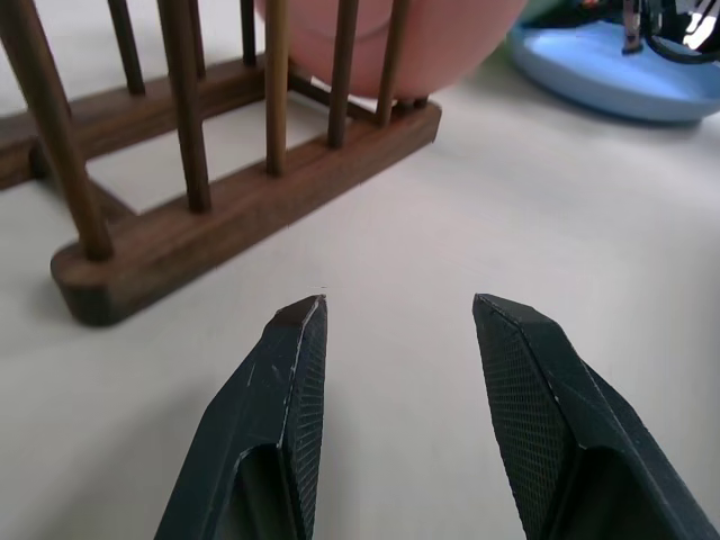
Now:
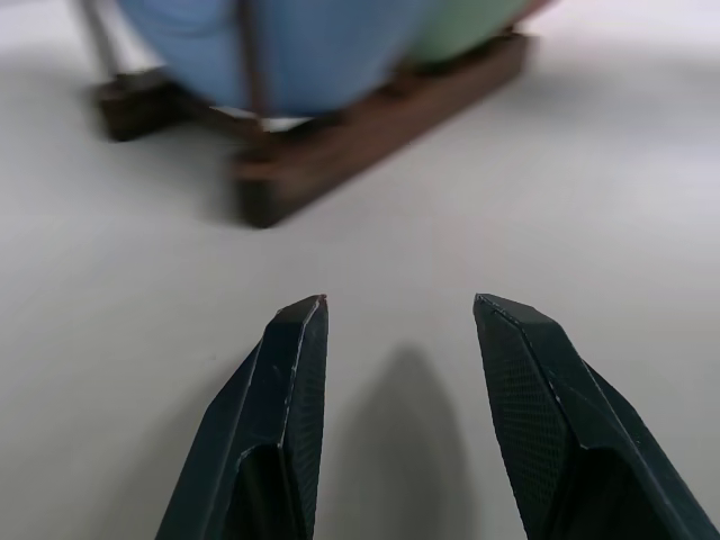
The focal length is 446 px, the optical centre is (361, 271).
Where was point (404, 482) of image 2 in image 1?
out of view
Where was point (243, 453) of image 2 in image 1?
on the gripper
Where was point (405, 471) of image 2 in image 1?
out of view
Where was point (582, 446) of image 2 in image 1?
on the gripper
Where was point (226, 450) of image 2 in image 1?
on the gripper
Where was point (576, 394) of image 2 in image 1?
on the gripper
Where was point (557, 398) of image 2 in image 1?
on the gripper
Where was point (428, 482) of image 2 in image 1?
out of view
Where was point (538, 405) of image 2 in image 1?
on the gripper
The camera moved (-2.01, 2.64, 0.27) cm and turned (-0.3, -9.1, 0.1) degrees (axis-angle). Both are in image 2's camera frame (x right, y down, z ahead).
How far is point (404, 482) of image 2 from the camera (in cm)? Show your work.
Same point in image 1: out of view, so can't triangulate
Depth ≈ 9.6 cm
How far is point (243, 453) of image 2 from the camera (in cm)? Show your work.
Same point in image 1: it moves with the camera, so can't triangulate
Depth ≈ 6.0 cm
